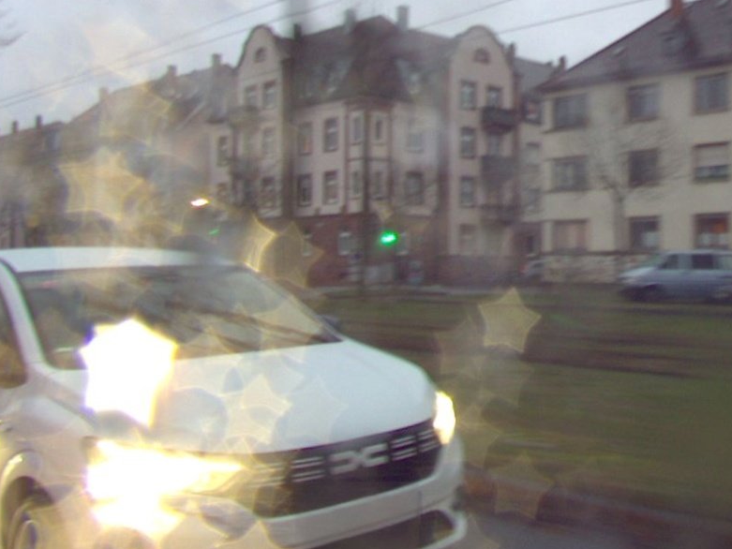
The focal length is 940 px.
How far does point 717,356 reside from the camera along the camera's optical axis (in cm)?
1170

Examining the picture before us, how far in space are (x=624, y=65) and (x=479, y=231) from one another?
22.6 meters

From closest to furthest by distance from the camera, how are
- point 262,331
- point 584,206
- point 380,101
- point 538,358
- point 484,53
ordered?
point 262,331 → point 538,358 → point 584,206 → point 380,101 → point 484,53

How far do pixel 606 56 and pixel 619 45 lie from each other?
1078 mm

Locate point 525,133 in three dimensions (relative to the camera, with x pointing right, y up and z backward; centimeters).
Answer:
(1202, 1026, -6908)

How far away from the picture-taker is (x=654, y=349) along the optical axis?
1269 centimetres

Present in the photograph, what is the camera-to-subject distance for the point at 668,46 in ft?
143

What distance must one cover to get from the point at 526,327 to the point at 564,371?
819cm

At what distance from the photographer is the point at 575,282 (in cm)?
4661

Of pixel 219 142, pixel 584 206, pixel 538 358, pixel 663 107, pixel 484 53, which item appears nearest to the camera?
pixel 538 358

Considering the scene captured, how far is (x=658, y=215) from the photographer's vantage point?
139 feet

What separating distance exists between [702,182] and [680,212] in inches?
70.6

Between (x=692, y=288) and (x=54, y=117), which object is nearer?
(x=692, y=288)

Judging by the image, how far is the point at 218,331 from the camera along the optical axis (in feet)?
17.1

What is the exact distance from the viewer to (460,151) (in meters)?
64.8

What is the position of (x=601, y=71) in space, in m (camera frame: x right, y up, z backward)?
(11.87, 9.99, -45.68)

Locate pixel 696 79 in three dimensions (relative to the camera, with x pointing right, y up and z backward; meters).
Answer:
(15.13, 8.69, -40.72)

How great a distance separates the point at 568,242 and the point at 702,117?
32.4ft

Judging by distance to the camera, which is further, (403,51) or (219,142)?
(219,142)

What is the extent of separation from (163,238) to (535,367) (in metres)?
72.1

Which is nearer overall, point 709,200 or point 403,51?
point 403,51

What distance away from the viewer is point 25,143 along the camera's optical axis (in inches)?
1843

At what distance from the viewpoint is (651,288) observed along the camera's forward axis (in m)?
30.2
